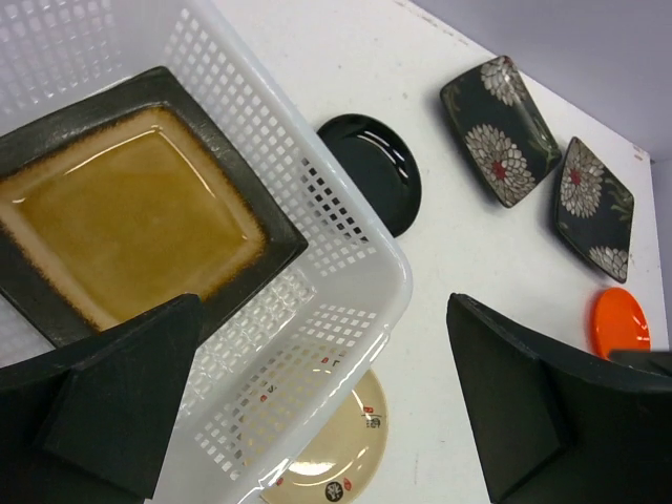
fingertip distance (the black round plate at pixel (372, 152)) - 35.6 centimeters
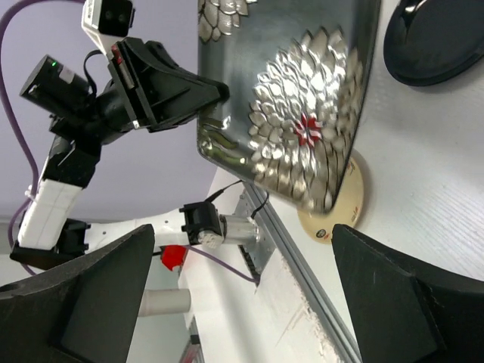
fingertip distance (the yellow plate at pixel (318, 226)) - 36.5 centimeters
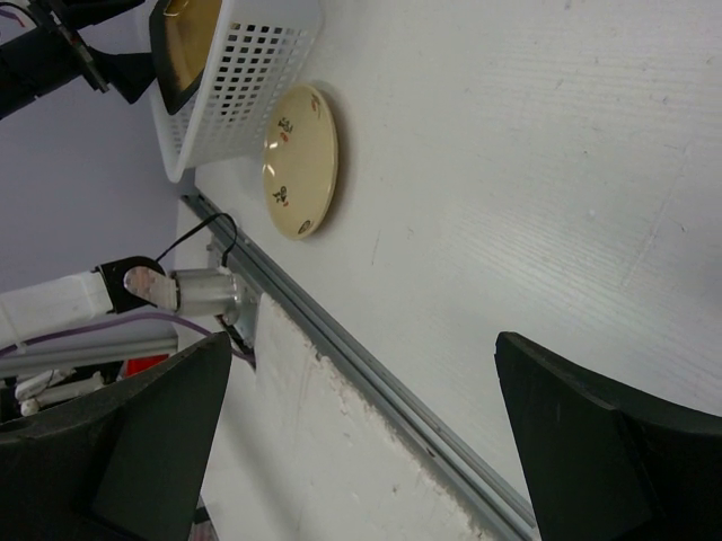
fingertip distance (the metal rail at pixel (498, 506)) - 19.8 centimeters
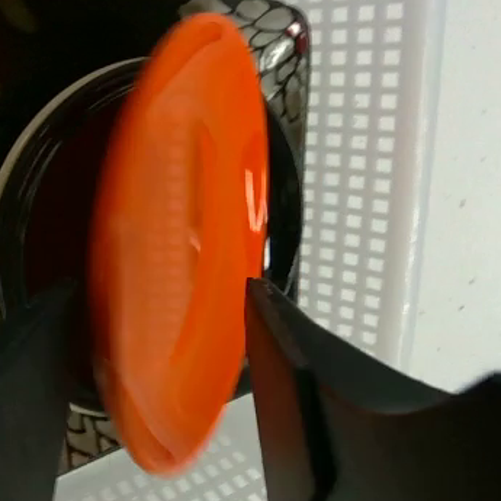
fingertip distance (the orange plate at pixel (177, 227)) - 2.0 centimeters
